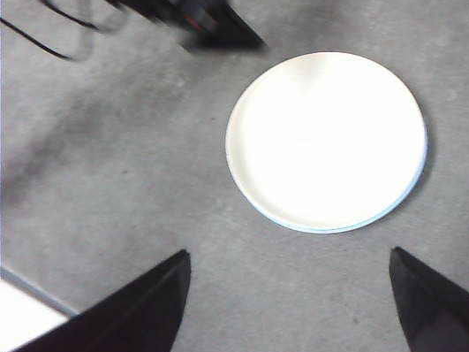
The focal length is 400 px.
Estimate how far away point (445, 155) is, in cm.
40.9
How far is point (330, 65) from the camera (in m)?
0.47
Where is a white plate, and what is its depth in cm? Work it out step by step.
Location: (327, 136)
Edge pixels: (232, 174), (420, 111)
Span in pixels = sqrt((420 - 232)**2 + (174 - 111)**2) = 198 px
Physical span ~ 20.6 cm
Depth = focal length * physical span / span in pixels = 400 * 20.6 / 198 = 41.6 cm
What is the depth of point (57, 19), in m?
0.64
